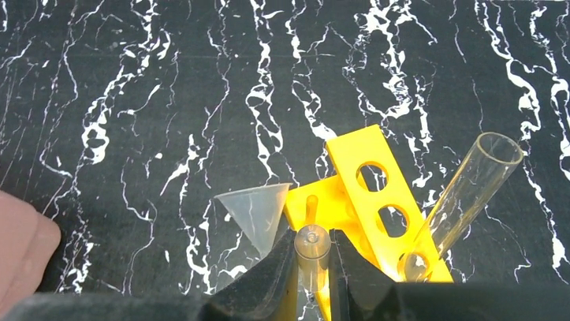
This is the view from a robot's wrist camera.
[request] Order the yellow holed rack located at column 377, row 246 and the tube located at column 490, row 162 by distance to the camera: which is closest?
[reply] The tube.
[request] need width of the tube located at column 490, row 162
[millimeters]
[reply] About 18 millimeters.
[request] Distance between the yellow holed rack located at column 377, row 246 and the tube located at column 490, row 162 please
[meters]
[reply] About 0.096 meters.
